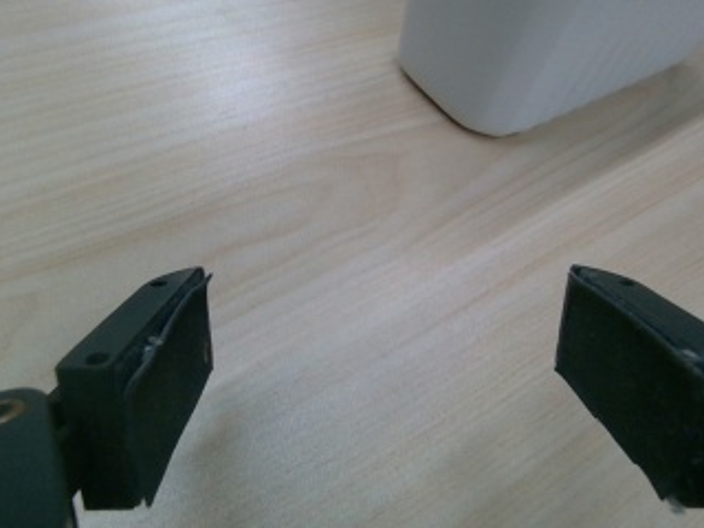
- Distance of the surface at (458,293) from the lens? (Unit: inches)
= 6.0
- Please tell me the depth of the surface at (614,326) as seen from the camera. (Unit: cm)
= 8.0
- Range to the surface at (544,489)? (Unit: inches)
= 4.9
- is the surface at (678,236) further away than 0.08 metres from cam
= yes
